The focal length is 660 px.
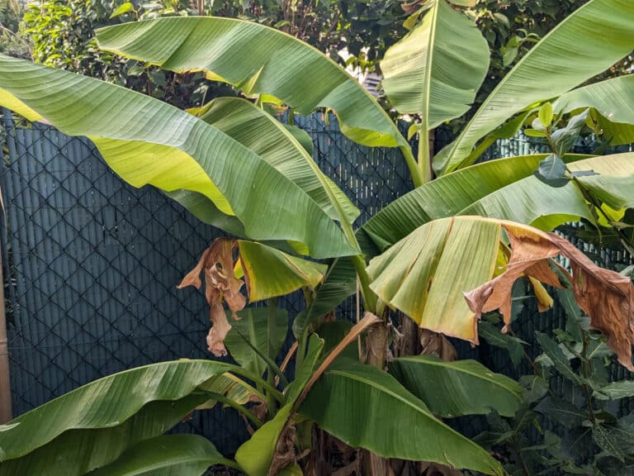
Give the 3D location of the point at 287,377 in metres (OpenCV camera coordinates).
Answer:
(-0.18, 0.87, 4.16)

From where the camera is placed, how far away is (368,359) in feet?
9.33

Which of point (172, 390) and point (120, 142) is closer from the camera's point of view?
point (120, 142)

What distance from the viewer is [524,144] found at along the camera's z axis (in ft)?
12.2

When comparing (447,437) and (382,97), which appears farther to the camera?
(382,97)

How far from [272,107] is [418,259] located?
1792 millimetres

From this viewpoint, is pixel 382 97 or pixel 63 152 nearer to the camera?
pixel 63 152

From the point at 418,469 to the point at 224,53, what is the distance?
2146 millimetres

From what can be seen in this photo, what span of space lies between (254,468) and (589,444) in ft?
4.42

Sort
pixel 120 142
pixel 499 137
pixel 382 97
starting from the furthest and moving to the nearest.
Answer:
1. pixel 382 97
2. pixel 499 137
3. pixel 120 142

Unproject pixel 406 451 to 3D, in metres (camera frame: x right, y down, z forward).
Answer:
(0.32, 0.77, 2.36)

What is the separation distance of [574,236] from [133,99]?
2.01 meters

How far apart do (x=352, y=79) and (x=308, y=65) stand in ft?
0.72

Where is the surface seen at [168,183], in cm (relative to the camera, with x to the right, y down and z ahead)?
(-50, -18, 227)

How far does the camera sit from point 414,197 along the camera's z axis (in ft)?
9.26

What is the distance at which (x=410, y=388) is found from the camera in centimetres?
289

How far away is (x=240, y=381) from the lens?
3070 mm

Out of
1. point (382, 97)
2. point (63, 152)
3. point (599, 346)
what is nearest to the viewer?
point (599, 346)

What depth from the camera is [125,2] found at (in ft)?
14.9

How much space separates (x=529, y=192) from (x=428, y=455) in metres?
1.03

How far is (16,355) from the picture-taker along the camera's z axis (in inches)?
146

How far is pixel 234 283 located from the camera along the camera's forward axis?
264 cm

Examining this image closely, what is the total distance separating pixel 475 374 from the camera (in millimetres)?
2856
